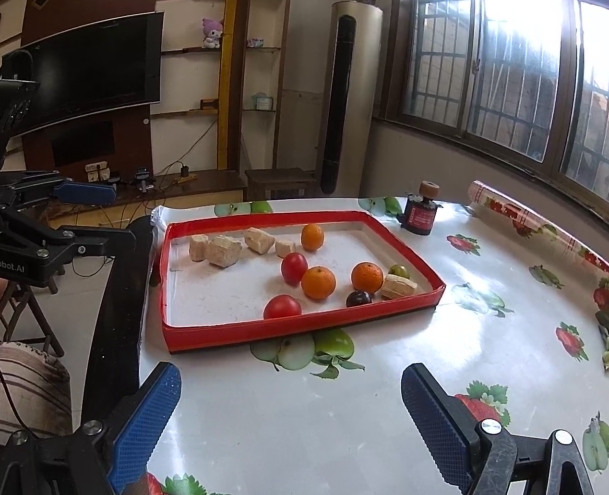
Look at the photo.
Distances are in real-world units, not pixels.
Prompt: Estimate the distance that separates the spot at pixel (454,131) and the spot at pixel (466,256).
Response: 5.1 feet

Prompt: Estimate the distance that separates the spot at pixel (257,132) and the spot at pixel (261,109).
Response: 0.6 feet

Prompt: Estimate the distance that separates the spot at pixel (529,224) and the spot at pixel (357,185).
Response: 5.8 feet

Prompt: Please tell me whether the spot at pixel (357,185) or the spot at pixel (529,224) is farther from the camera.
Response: the spot at pixel (357,185)

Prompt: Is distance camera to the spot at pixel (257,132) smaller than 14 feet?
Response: yes

